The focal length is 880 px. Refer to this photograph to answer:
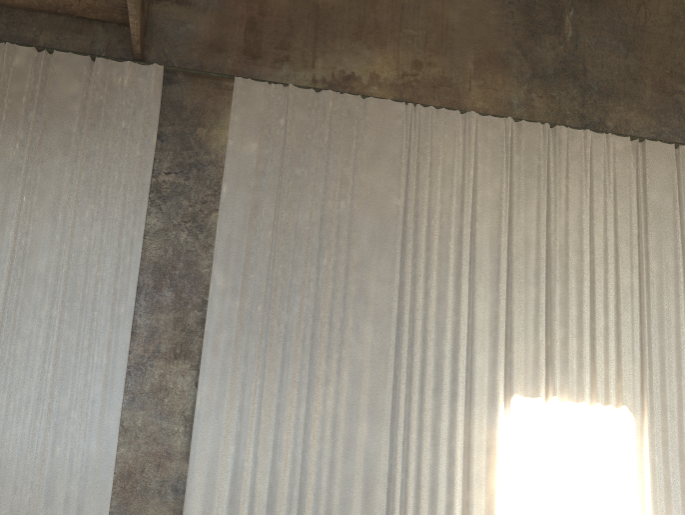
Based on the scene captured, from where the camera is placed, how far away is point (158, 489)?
421 inches

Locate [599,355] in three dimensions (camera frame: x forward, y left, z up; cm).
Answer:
(1217, -359, -136)

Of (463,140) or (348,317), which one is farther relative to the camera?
(463,140)

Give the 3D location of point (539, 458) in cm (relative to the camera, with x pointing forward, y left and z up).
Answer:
(1144, -264, -266)

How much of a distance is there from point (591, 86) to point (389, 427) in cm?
643

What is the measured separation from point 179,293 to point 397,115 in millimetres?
4121

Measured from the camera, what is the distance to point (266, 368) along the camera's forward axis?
11.3 metres

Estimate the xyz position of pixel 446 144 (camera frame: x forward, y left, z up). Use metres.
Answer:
(13.11, -1.51, 1.59)

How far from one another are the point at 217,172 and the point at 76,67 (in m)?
2.36

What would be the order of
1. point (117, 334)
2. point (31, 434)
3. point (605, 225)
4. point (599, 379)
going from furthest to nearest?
point (605, 225)
point (599, 379)
point (117, 334)
point (31, 434)

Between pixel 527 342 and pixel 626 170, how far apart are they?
10.7 feet

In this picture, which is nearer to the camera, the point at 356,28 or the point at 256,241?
the point at 256,241

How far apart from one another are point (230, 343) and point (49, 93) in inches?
167

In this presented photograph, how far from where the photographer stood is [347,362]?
11573 millimetres

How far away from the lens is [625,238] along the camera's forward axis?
13.0 m

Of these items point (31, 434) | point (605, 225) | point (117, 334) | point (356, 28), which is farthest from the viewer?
point (356, 28)

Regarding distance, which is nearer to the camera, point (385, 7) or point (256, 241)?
point (256, 241)

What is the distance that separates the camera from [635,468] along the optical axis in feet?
38.2

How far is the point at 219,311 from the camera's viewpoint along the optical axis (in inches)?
456

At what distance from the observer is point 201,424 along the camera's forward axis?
35.8 feet

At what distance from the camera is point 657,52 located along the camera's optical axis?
47.9 ft

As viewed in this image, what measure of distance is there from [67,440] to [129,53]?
5624 millimetres

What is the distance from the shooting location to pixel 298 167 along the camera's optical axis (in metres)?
12.6
